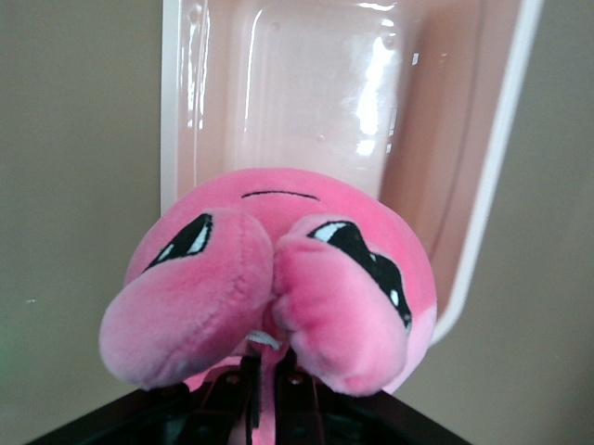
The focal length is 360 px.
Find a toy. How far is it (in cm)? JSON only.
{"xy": [269, 261], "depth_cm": 11.1}
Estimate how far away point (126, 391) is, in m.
0.471
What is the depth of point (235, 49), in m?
0.352
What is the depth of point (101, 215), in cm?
40.7
